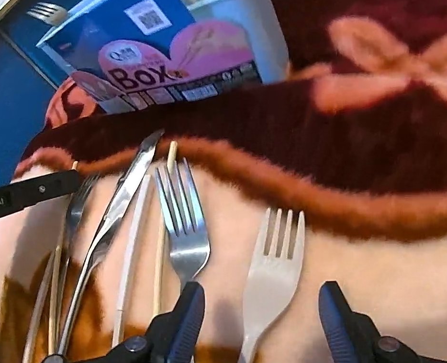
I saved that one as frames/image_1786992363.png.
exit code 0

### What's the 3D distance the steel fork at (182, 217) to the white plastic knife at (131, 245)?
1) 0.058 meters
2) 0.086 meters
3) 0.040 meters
3) 0.040 meters

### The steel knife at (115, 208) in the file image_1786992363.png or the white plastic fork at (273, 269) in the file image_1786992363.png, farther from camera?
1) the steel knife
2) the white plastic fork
1) the steel knife

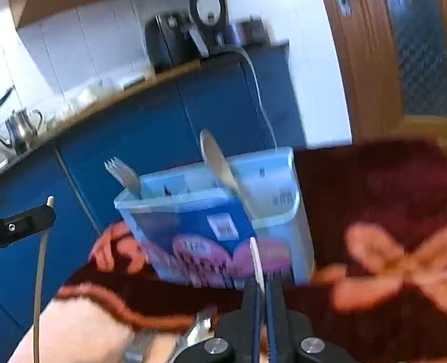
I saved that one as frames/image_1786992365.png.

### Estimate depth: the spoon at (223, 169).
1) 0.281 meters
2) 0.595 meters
1) 0.281 meters

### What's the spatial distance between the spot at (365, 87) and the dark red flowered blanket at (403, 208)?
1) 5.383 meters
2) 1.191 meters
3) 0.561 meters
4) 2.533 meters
2) 1.191 meters

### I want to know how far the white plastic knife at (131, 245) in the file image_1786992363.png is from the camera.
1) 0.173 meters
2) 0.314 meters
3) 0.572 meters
1) 0.173 meters

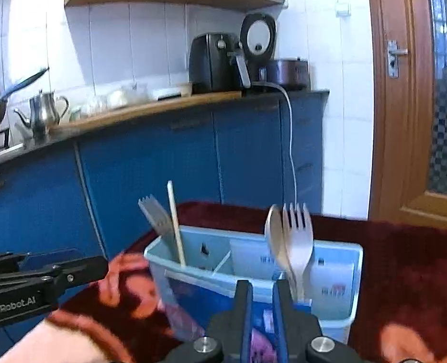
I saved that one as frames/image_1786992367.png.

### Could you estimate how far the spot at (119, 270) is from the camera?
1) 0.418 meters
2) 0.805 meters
1) 0.418 meters

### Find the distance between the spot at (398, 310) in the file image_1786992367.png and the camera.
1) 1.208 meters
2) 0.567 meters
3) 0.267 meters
3) 0.267 meters

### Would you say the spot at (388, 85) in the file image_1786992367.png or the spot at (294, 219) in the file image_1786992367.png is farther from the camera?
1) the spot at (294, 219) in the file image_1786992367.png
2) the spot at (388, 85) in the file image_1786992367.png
2) the spot at (388, 85) in the file image_1786992367.png

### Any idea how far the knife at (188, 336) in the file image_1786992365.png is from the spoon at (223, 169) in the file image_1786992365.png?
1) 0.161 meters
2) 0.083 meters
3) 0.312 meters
1) 0.161 meters

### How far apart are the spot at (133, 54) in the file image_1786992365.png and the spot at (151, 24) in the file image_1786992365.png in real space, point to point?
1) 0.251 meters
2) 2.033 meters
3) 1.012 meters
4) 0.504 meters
1) 0.251 meters

